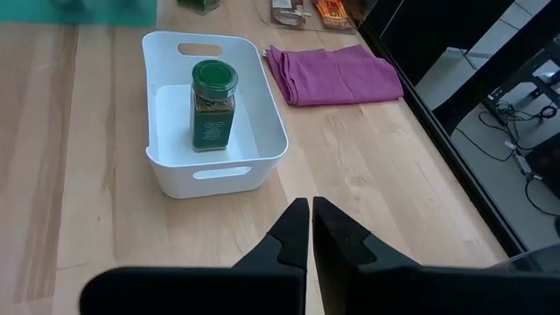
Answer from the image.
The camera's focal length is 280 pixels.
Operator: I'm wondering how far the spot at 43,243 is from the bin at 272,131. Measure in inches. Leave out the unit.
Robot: 9.7
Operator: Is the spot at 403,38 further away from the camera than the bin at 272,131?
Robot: yes
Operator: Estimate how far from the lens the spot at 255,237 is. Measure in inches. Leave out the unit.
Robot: 12.5
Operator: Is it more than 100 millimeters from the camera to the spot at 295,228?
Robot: no
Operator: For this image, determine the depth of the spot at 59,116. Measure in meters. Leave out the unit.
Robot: 0.333
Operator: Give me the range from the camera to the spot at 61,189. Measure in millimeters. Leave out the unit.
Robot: 289
